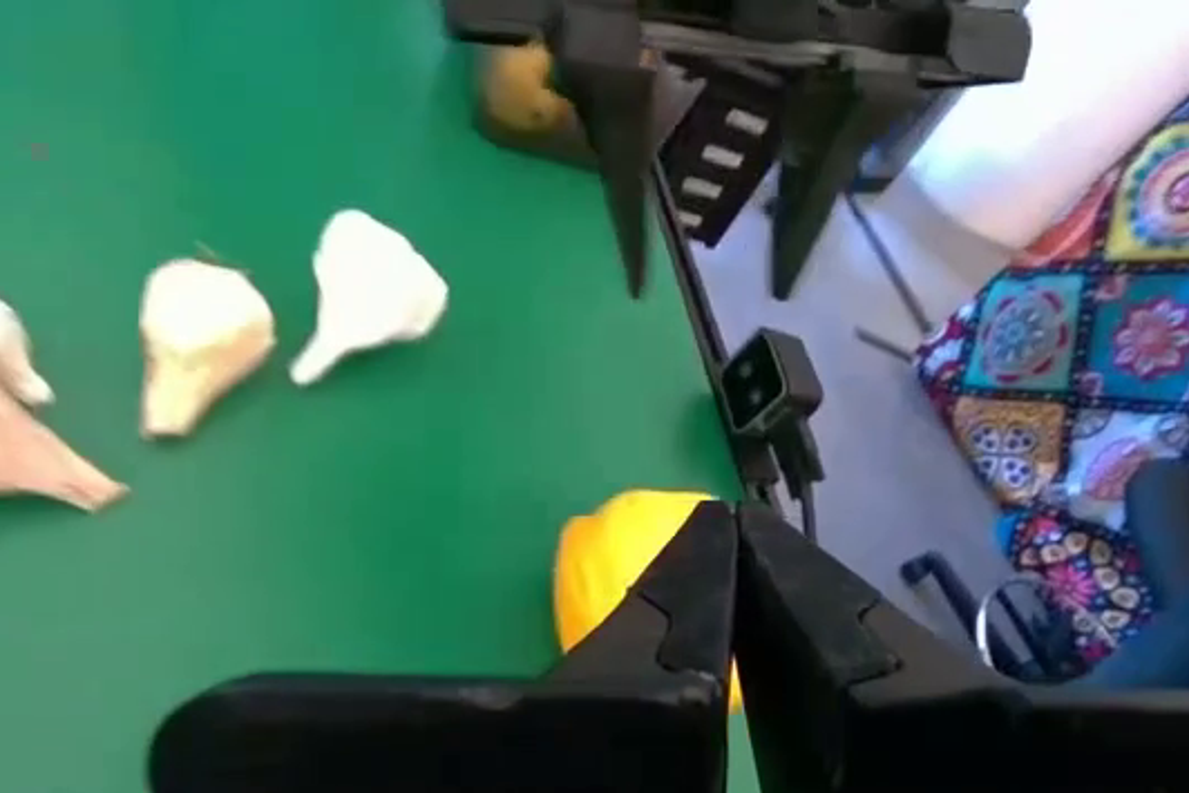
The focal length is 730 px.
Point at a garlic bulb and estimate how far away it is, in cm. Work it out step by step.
Location: (204, 322)
Opposite edges: (207, 264), (207, 409)
Span in the image = 409 - 264 = 145 px
Real span: about 5.3 cm
Depth = focal length * real span / span in the image = 730 * 5.3 / 145 = 26.7 cm
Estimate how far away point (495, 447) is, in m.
0.319
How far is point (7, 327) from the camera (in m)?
0.234
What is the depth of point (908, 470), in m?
1.845
